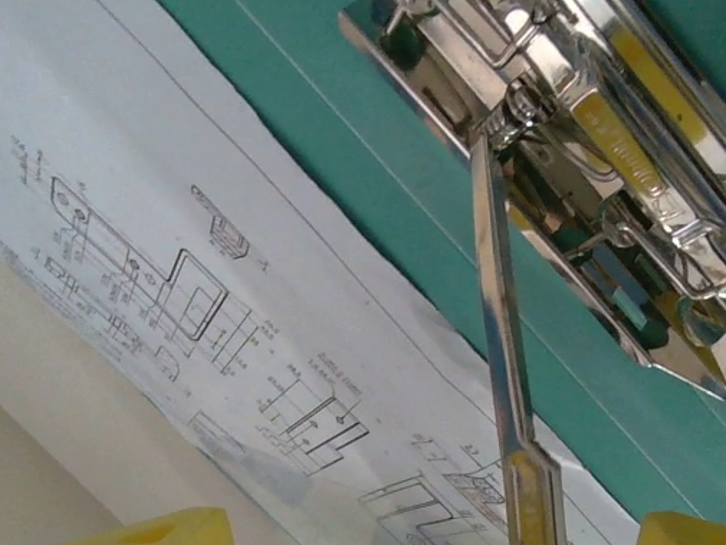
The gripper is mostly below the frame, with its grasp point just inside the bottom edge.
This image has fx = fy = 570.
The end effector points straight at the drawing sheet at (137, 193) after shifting 9.2 cm left and 3.3 cm up.
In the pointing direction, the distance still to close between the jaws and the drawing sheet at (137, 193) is 10.4 cm.
